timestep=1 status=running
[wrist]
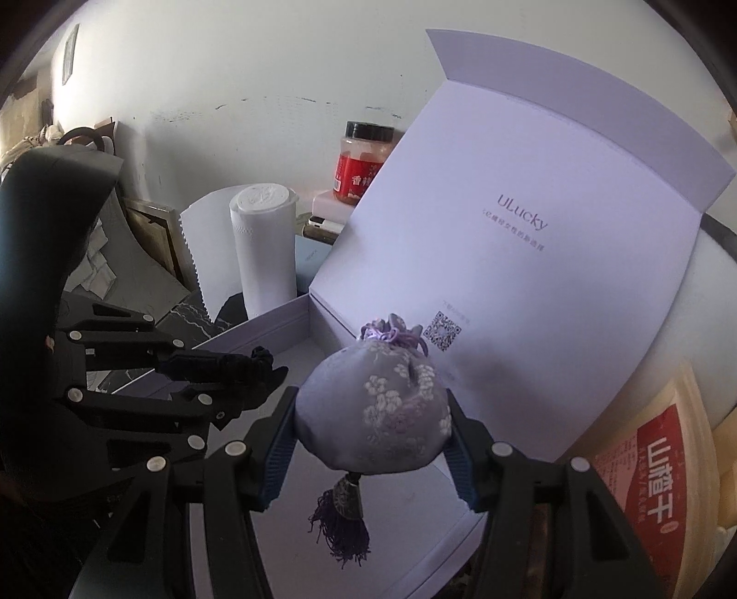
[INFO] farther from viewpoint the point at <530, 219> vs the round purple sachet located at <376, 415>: point at <530, 219>
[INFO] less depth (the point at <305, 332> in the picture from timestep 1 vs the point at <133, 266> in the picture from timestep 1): point at <305, 332> in the picture from timestep 1
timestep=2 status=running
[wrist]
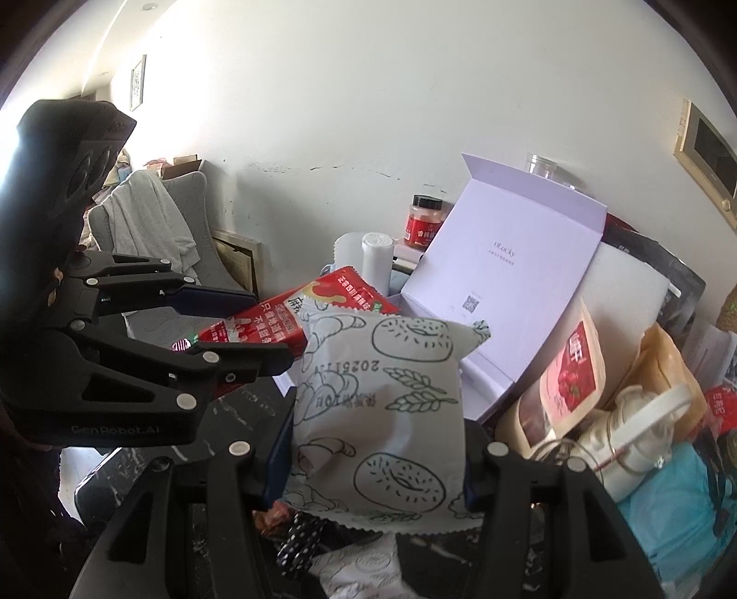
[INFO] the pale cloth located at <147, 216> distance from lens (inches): 25.6
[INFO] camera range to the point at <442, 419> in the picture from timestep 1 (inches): 3.6
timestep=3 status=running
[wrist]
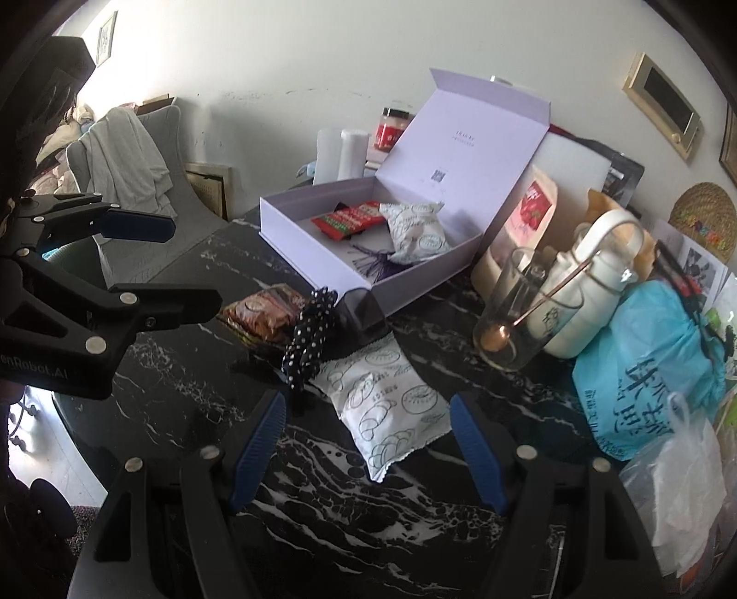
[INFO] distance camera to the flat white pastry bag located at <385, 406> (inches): 7.5
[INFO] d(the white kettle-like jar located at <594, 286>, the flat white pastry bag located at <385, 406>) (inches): 9.9
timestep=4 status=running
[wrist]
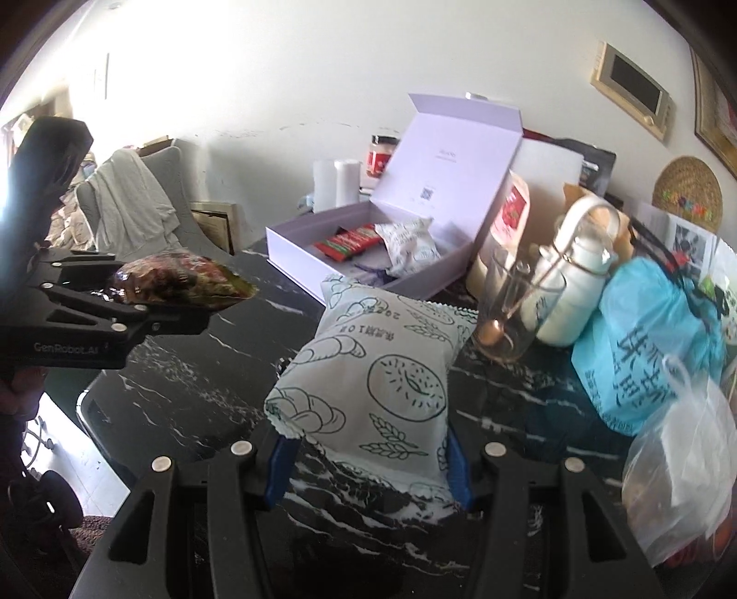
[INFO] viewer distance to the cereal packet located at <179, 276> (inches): 5.5
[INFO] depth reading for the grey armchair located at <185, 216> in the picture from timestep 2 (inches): 30.9
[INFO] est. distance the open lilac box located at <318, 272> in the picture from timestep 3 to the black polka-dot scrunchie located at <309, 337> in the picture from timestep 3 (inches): 4.3
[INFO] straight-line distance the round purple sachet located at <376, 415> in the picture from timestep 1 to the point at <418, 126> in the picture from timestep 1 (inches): 8.3
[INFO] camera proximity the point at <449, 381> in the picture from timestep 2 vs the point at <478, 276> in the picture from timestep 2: point at <449, 381> in the picture from timestep 2
